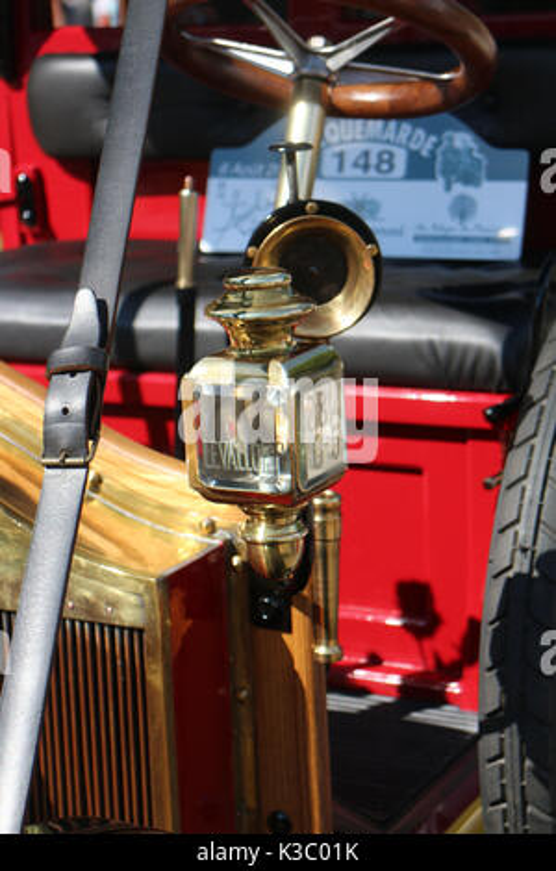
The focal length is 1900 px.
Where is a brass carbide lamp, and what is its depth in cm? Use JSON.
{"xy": [264, 417], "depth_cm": 164.6}
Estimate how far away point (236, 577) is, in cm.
187.2
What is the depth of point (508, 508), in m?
2.175
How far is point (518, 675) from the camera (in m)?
2.140
